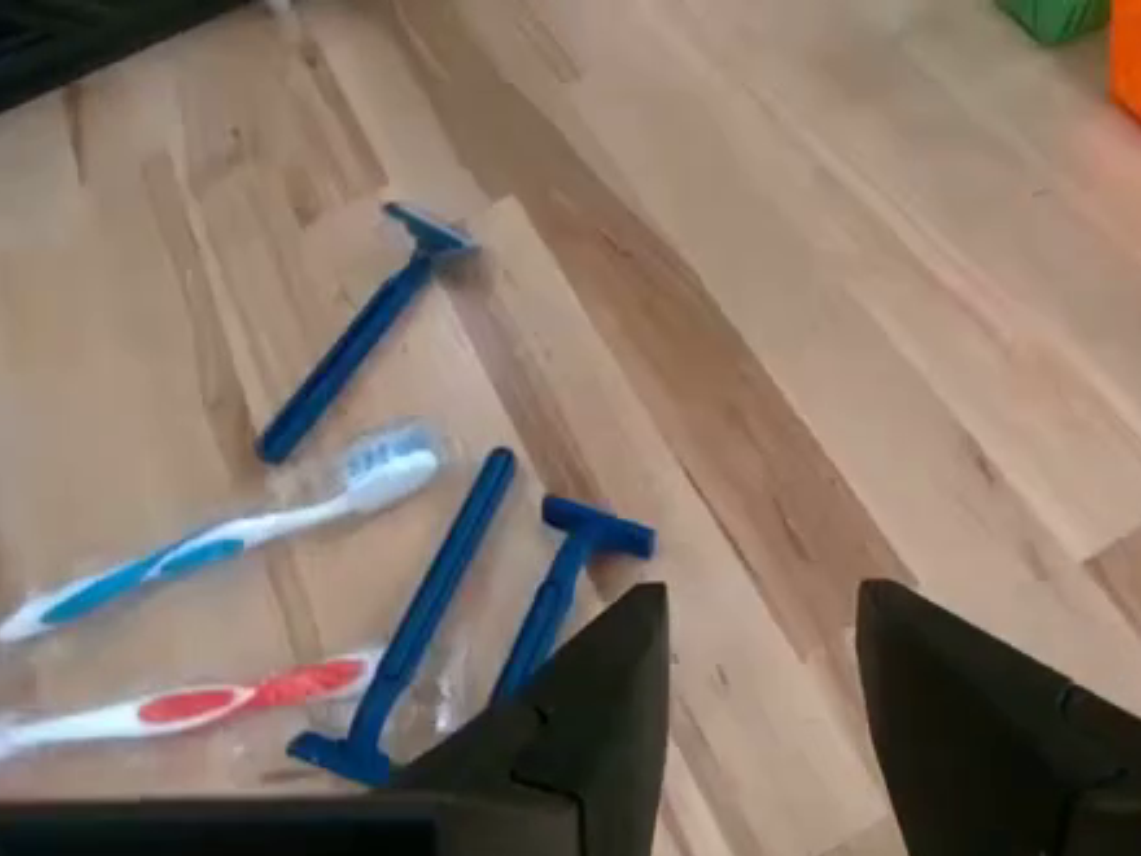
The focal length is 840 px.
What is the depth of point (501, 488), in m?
0.286
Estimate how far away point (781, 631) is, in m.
0.257
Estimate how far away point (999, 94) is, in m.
0.345
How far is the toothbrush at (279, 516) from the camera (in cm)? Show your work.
True span ~ 15.9 cm
Edge pixels: (24, 640), (437, 441)
Span in the image = sqrt((437 - 24)**2 + (640 - 441)**2) = 458 px
Depth = focal length * true span / span in the image = 840 * 15.9 / 458 = 29.2 cm
